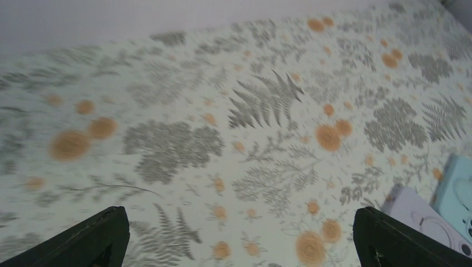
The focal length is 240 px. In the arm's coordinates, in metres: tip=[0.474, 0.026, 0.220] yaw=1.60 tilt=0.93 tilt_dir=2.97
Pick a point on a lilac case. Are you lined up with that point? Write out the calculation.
Lilac case: at (407, 208)
Going straight down, the gripper lands at: (197, 243)
Gap right in the image ≈ 0.318 m
Gap up in the image ≈ 0.049 m
Image right, in the arm's axes = (cos(yaw), sin(yaw)) = (cos(1.60), sin(1.60)) = (-0.029, 1.000)
Image up, in the arm's axes = (-sin(yaw), cos(yaw)) = (-1.000, -0.029)
Move = gap right · image right + gap up · image up = 0.318 · (-0.029, 1.000) + 0.049 · (-1.000, -0.029) = (-0.058, 0.317) m
Target = tip + move = (0.474, 0.026) + (-0.058, 0.317) = (0.416, 0.343) m
Distance to move = √((-0.058)² + 0.317²) = 0.322 m
Lined up (within 0.02 m)? 0.322 ≥ 0.02, so no
